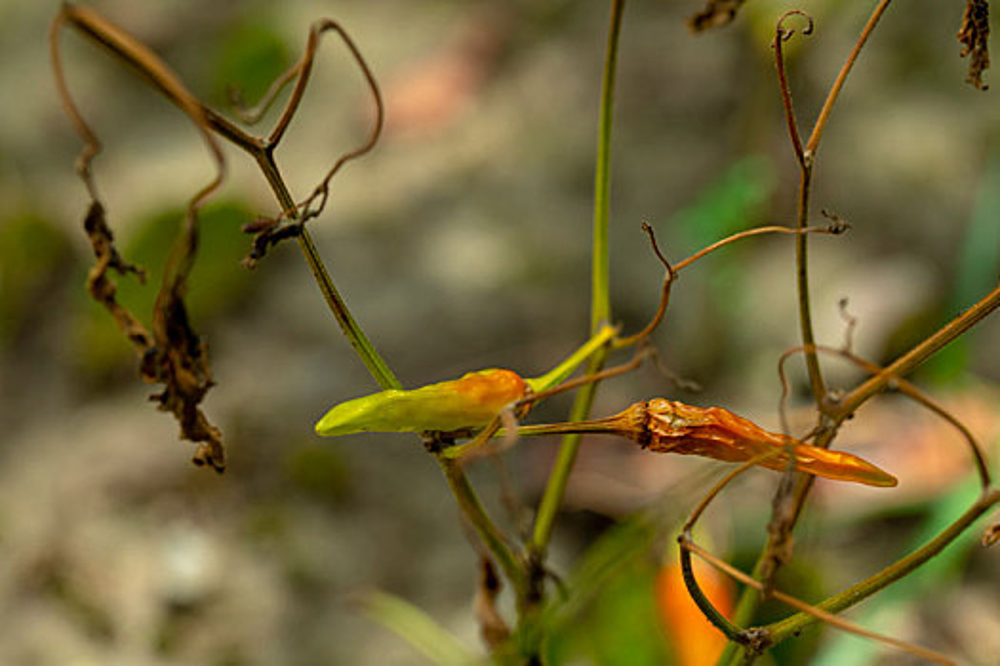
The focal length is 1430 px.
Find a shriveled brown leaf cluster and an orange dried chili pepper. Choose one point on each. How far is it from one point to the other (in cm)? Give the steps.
Shriveled brown leaf cluster: pixel (166, 335), depth ~ 19.0 cm
Orange dried chili pepper: pixel (726, 440), depth ~ 20.2 cm
Offset across the image ~ 7.8 cm
Depth offset = 20.2 - 19.0 = 1.2 cm
Total distance = sqrt(offset across the image**2 + depth offset**2) = sqrt(7.8**2 + 1.2**2) = 7.9 cm
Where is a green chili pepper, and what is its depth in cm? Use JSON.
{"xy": [429, 406], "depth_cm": 20.0}
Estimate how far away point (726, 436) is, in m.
0.20
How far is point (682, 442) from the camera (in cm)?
20.3
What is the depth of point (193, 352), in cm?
19.4
